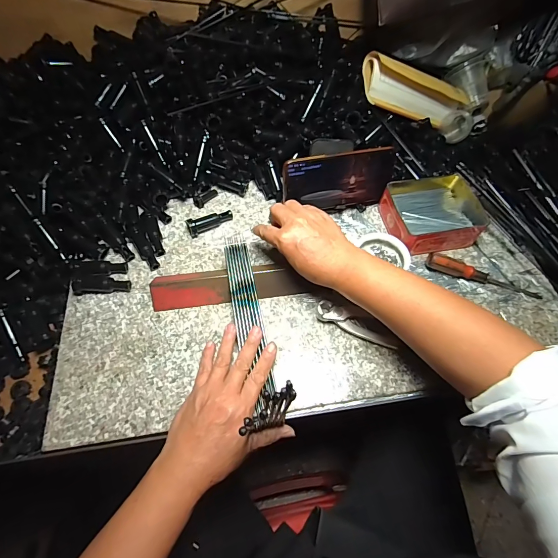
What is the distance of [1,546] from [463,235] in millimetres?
1374

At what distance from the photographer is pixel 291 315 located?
435 mm

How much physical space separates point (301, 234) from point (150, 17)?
1.486 ft

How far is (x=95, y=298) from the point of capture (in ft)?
1.441

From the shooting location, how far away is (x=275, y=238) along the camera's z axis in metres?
0.391

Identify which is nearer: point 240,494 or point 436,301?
point 436,301

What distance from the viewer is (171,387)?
0.386 m

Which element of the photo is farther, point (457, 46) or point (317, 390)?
point (457, 46)

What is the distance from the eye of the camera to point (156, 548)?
28.9cm

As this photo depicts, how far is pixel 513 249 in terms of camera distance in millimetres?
492

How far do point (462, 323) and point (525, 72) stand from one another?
0.531 meters

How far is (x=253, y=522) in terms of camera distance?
0.480 meters

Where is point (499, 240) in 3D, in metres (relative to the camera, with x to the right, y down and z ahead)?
(0.327, -0.057, 0.504)

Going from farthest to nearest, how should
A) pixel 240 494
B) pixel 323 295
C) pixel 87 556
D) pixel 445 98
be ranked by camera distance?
pixel 445 98, pixel 240 494, pixel 323 295, pixel 87 556

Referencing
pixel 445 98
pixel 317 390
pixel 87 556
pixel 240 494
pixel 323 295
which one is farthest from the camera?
pixel 445 98

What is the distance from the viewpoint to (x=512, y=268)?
48.3 cm

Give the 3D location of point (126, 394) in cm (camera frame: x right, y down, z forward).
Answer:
(-16.9, 12.8, 38.2)

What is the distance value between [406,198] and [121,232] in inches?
16.37

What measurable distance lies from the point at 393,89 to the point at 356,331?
40.2 centimetres

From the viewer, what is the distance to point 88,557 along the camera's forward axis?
0.283m

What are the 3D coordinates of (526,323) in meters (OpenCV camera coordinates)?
(0.320, 0.057, 0.441)

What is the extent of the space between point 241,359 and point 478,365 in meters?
0.228

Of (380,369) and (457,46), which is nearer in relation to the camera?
(380,369)
